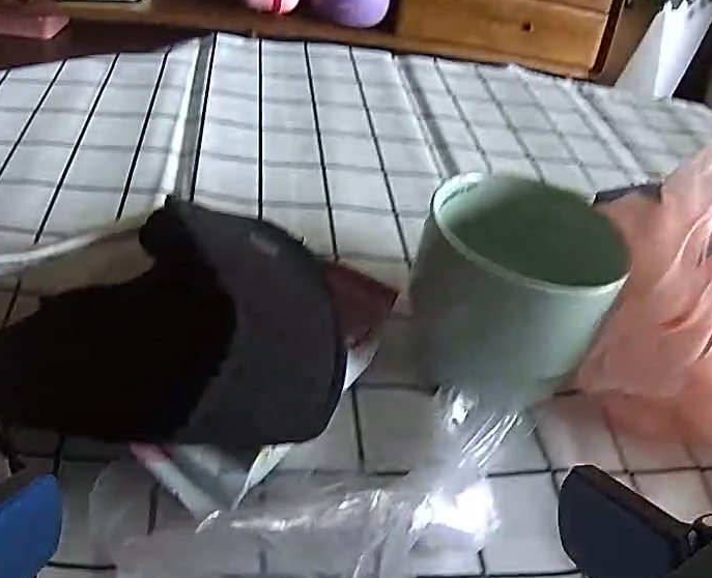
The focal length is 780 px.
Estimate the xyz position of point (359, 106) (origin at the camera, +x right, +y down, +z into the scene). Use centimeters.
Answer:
(0.3, -13.1, 54.8)

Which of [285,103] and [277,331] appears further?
[285,103]

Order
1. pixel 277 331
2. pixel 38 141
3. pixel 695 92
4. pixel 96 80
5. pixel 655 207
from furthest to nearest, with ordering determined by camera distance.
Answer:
pixel 695 92
pixel 96 80
pixel 38 141
pixel 655 207
pixel 277 331

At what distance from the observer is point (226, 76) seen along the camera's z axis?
1.819 ft

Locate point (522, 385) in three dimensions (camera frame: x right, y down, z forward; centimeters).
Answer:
(6.7, 3.9, 30.5)

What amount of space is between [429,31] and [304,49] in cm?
113.0

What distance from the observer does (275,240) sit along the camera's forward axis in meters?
0.30

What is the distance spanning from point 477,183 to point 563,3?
1500 millimetres

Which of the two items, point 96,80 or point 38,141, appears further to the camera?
point 96,80

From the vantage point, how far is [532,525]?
276 millimetres

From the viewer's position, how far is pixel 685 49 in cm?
177.4

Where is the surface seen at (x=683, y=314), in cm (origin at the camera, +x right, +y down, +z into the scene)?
(12.6, 1.0, 28.2)

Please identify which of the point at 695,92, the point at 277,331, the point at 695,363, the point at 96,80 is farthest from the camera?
the point at 695,92

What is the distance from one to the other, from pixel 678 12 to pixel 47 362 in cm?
177.9

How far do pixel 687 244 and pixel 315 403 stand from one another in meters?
0.16

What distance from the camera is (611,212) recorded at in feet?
1.08

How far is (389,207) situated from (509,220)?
4.35 inches

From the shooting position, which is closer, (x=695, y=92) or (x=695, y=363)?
(x=695, y=363)

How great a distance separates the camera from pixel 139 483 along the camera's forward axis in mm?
261

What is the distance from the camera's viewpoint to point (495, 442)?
30.7cm

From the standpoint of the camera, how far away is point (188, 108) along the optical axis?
0.50 metres

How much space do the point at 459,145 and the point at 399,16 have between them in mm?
1231

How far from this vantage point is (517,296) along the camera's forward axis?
27.5 cm
